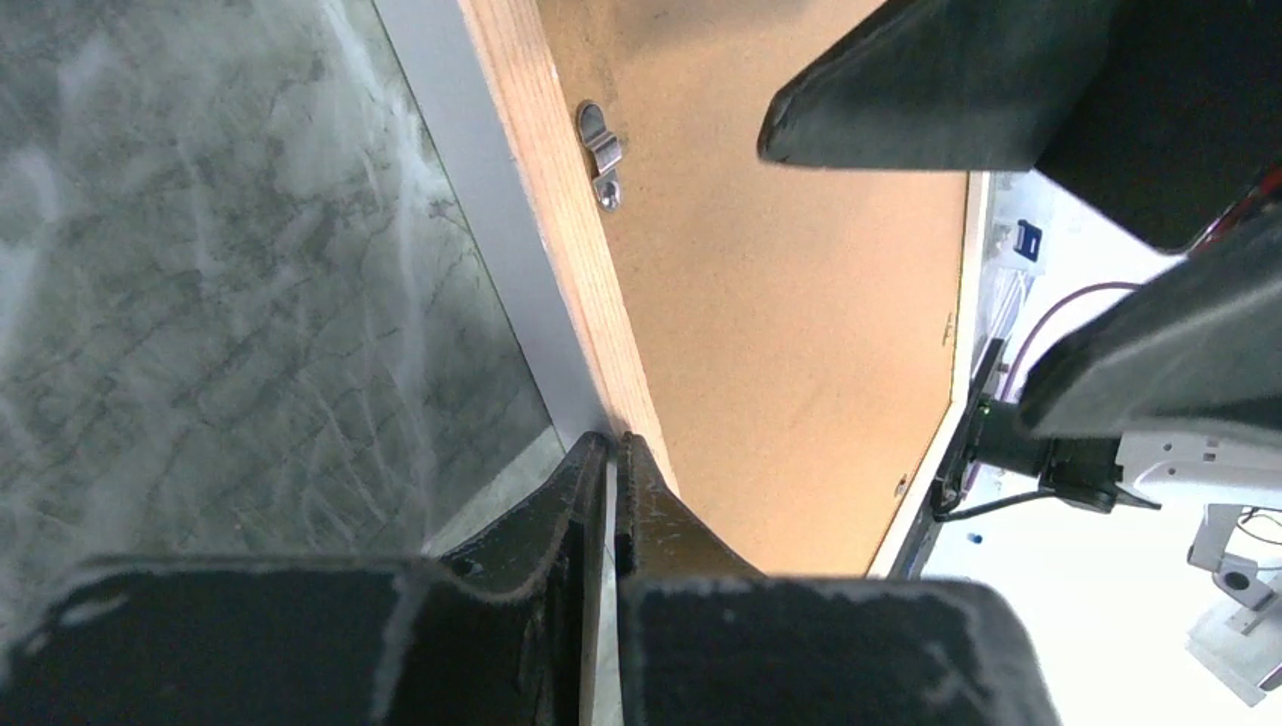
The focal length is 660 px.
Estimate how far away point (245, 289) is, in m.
0.096
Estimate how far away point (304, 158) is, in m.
0.099
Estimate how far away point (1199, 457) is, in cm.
46.2
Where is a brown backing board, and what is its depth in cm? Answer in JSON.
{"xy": [789, 265], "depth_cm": 22.1}
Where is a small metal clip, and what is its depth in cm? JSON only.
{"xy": [602, 144], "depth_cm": 13.2}
